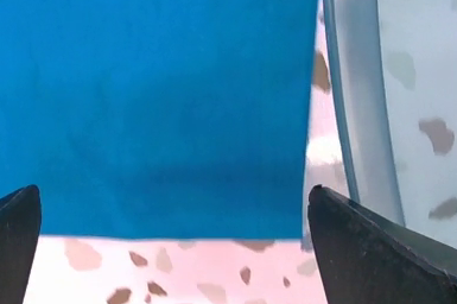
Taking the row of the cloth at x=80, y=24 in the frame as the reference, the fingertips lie below it.
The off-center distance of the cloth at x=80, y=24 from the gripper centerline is 4 centimeters left.
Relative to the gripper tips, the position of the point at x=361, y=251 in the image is lower.
